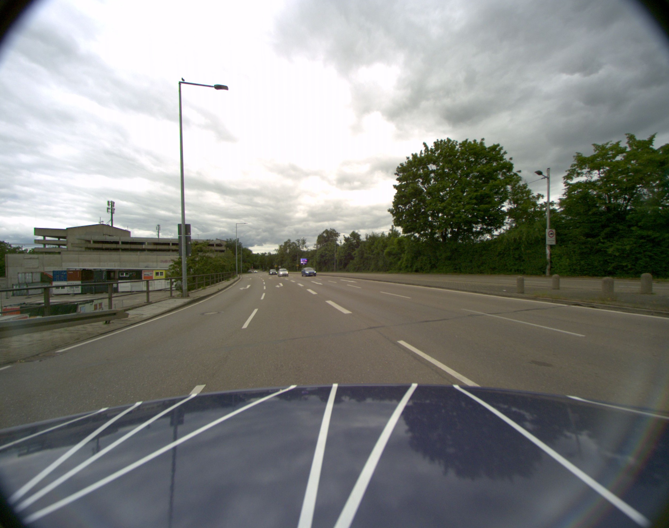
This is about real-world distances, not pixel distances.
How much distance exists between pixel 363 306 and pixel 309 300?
10.5ft

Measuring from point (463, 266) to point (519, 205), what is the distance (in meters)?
7.80

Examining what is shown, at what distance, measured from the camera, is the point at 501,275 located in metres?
22.1

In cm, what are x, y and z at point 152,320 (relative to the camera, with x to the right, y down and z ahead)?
(-633, 184, 810)

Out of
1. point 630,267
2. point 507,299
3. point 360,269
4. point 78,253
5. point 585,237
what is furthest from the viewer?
point 78,253

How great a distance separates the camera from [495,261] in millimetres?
22655

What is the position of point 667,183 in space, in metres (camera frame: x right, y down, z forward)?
(18.66, -4.67, 13.22)

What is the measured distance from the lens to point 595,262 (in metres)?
16.1

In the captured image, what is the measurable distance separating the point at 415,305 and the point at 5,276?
131 m

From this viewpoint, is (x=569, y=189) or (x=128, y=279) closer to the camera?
(x=569, y=189)

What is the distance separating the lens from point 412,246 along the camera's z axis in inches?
1297

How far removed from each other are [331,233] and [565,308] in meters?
67.3

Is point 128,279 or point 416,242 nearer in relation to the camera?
point 416,242

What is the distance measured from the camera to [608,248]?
1533 centimetres

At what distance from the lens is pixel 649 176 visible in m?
14.1

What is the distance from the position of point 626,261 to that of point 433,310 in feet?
53.9

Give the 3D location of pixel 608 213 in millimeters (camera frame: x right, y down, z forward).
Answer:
(18275, -3591, 15762)

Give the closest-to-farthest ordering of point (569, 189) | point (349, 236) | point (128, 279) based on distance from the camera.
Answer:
point (569, 189), point (349, 236), point (128, 279)

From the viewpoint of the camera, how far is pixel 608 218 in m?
15.5

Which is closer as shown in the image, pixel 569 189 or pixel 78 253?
pixel 569 189

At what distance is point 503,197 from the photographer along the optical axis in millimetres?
21936

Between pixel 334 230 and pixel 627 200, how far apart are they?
60534mm

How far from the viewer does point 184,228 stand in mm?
12179
